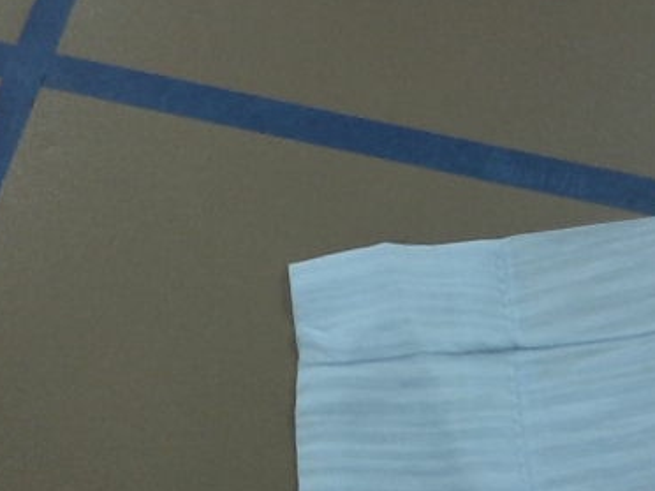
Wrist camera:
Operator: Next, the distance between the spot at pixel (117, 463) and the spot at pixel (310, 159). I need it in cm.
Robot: 8.3
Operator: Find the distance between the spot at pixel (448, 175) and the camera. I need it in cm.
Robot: 19.8
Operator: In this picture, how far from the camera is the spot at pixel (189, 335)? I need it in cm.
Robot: 18.0
